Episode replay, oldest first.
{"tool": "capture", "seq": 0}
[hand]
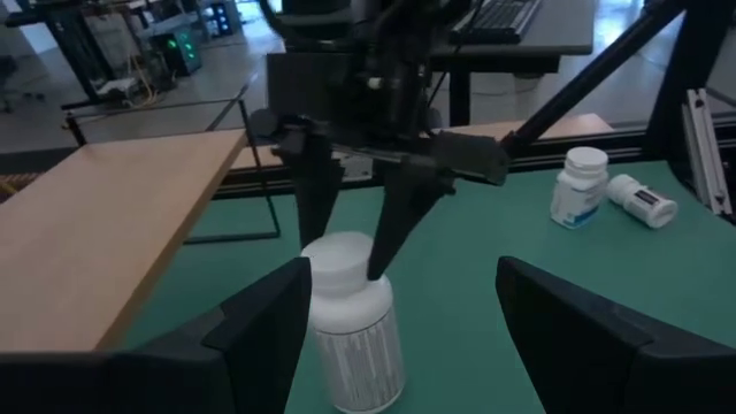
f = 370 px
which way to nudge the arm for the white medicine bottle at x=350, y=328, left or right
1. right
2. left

2

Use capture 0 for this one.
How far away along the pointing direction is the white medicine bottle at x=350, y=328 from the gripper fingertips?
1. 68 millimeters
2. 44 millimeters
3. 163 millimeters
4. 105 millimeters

4

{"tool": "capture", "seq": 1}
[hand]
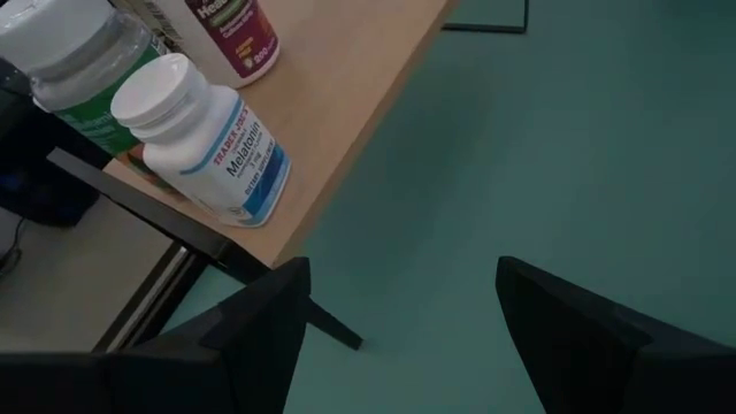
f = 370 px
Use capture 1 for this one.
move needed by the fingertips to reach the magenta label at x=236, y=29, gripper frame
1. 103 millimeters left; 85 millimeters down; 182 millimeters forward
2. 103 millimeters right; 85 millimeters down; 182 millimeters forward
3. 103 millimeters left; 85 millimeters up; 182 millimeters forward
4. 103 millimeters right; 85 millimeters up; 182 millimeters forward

3

